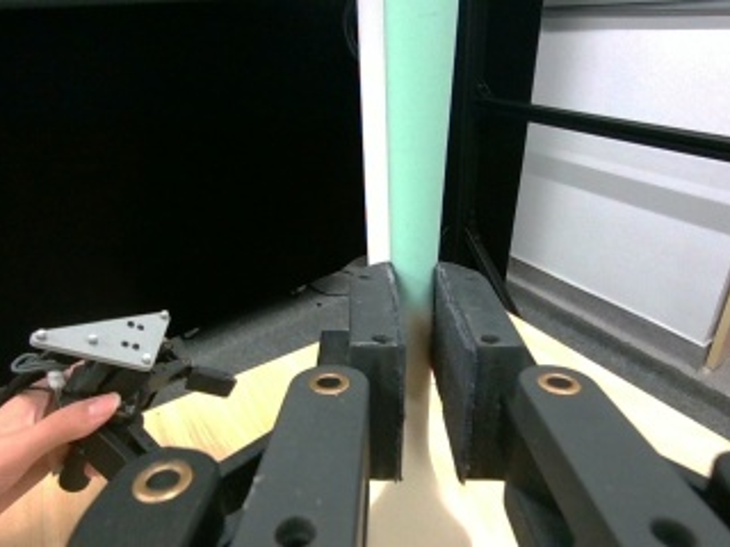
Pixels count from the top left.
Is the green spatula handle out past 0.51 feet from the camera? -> no
